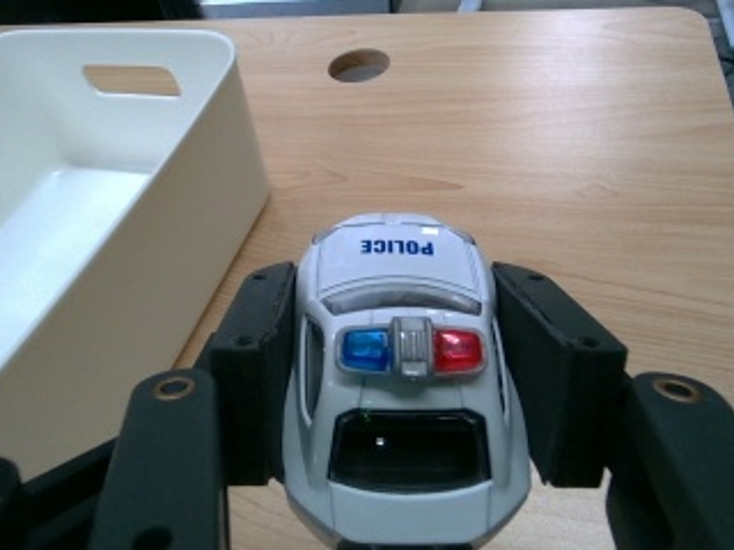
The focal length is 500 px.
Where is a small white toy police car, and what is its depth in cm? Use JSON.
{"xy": [407, 457], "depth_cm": 7.4}
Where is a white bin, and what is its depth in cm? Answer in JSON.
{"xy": [65, 198], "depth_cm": 34.3}
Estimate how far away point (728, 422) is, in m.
0.061
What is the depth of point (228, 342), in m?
0.072
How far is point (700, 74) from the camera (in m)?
0.326
